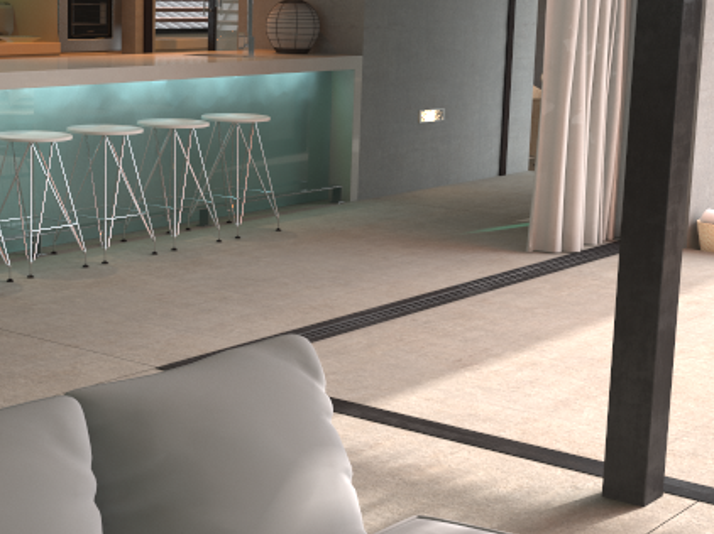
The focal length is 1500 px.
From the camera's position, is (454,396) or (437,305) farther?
(437,305)

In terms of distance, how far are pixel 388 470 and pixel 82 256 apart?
3.38m

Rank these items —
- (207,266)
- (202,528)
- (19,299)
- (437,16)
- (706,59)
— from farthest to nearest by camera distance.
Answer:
(437,16), (706,59), (207,266), (19,299), (202,528)

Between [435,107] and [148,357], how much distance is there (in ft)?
16.3

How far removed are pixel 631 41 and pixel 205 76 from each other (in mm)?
2286

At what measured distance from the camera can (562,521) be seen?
392 cm

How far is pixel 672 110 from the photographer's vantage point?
386 centimetres

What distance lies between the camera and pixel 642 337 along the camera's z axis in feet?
13.1

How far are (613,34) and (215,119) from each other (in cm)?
212

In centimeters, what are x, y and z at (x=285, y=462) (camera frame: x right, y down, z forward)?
(-10, 26, 197)

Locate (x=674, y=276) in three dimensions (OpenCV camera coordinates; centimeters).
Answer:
(83, 2, 400)

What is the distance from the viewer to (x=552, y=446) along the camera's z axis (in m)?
4.61

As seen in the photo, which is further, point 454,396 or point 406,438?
point 454,396

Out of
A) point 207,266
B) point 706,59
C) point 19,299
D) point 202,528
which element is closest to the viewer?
point 202,528

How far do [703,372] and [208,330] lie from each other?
1.86 meters

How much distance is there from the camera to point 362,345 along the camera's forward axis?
5773 mm

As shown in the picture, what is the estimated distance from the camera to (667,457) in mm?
4563

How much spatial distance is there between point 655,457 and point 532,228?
3.74 m

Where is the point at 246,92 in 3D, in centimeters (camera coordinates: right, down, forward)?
(-64, -101, 860)

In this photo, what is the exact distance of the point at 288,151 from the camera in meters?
9.01

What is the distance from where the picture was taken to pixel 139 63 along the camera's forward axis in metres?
7.84

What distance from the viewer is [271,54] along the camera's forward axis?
29.6 ft
